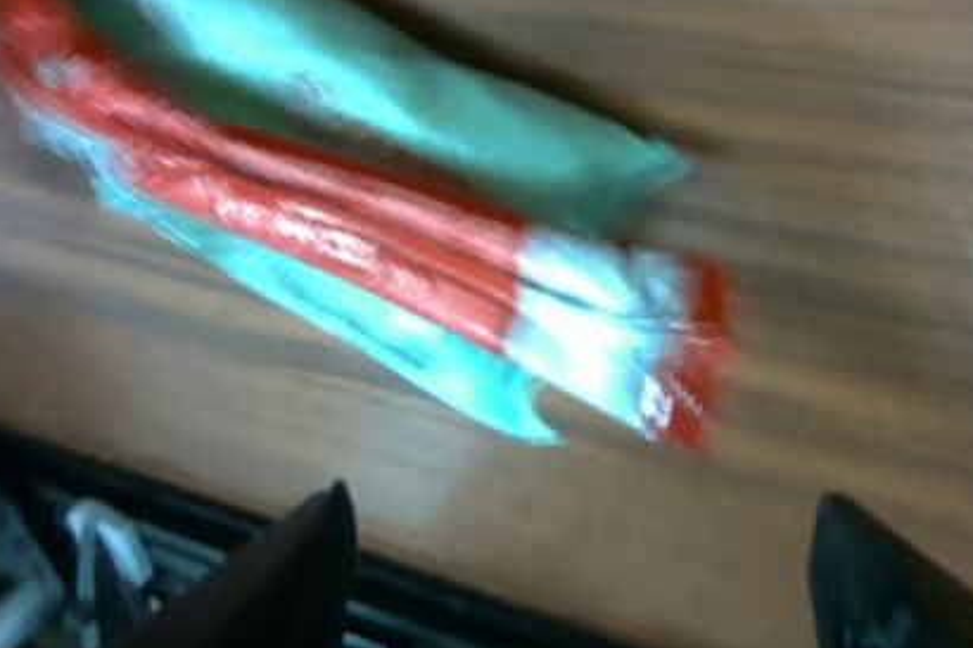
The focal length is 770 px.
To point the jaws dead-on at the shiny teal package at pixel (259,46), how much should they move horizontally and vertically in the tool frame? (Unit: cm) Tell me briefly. 6.0 centimetres to the left and 4.6 centimetres up, roughly.
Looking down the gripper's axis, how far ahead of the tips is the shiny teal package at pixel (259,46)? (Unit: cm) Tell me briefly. Around 7.3 centimetres to go.
